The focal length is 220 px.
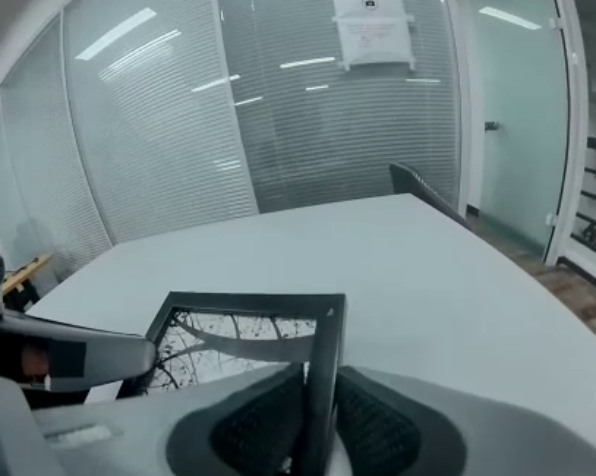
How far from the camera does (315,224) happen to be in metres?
0.46

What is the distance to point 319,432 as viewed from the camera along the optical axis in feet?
0.28

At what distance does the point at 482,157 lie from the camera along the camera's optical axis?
184.0 cm

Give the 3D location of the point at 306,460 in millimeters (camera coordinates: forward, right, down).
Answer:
(78, 2, 109)

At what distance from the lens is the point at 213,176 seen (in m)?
1.15

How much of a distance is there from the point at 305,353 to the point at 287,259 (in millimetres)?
231

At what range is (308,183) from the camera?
3.724 ft

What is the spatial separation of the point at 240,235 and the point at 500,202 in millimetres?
2473

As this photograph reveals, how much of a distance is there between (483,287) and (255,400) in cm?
25.9

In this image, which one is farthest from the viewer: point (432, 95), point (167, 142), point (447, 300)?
point (167, 142)

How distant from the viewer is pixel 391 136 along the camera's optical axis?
1.00 meters

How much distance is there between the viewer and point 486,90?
1.47 m

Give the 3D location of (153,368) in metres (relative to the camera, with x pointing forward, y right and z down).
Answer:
(0.133, -0.109, 0.093)

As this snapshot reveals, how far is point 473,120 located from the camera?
5.700 ft

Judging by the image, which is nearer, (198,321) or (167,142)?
(198,321)

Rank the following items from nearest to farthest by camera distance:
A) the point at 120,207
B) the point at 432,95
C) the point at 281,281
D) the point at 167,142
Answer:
the point at 281,281
the point at 432,95
the point at 167,142
the point at 120,207

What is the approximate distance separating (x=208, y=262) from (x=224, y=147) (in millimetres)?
886

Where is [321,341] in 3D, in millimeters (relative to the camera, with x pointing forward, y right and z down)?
(115, 13, 58)

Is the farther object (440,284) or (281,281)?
(281,281)

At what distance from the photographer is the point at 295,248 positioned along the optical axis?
380 mm

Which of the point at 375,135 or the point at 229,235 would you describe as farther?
the point at 375,135

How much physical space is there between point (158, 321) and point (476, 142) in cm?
277.2

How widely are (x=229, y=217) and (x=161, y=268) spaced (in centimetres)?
85.0
